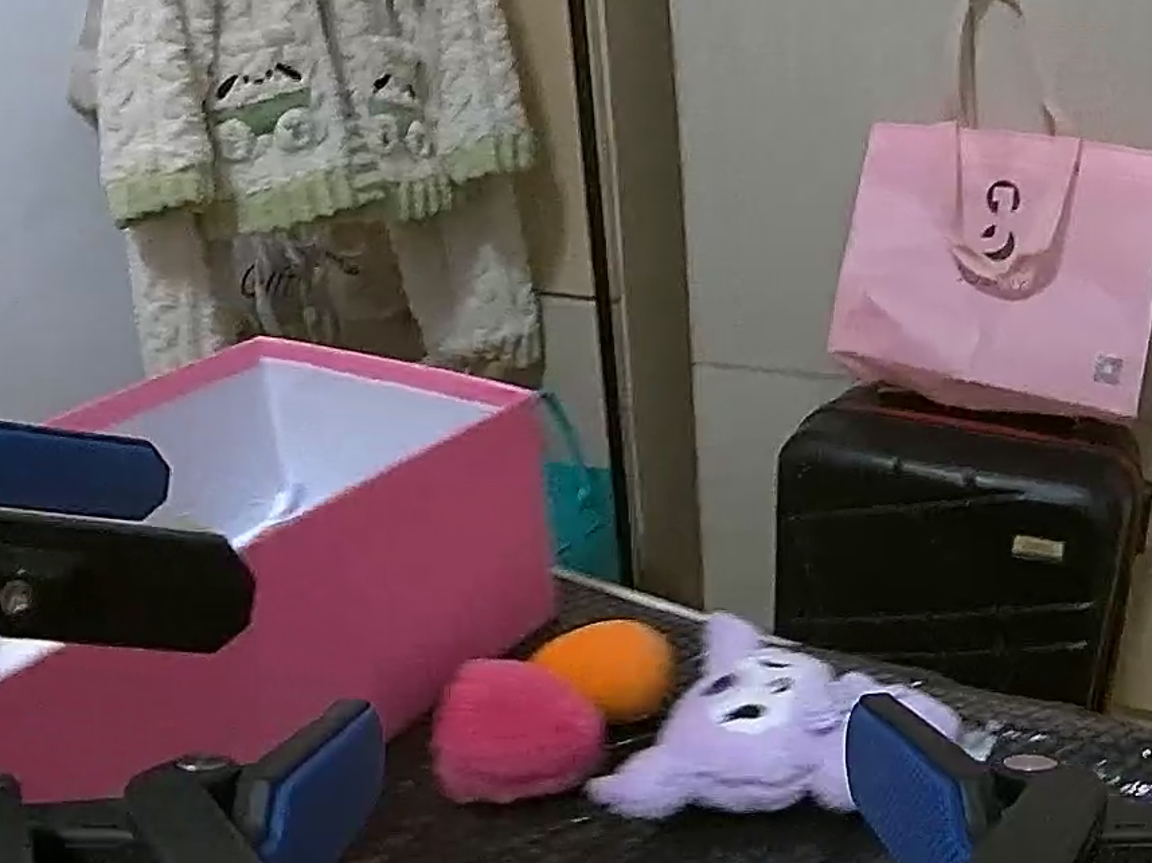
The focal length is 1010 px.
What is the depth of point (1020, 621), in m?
0.882
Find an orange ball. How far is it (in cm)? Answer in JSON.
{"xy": [613, 666], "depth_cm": 36.9}
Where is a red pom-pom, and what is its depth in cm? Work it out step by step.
Pixel: (516, 733)
Opposite edges: (432, 731), (604, 731)
Apparent size = 604 - 432 = 172 px
Actual size ≈ 6.1 cm
Depth = focal length × actual size / apparent size = 1010 × 6.1 / 172 = 35.8 cm
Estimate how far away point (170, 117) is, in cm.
95.1
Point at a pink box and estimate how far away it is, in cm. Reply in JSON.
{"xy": [374, 489], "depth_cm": 34.6}
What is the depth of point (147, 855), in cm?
7.8
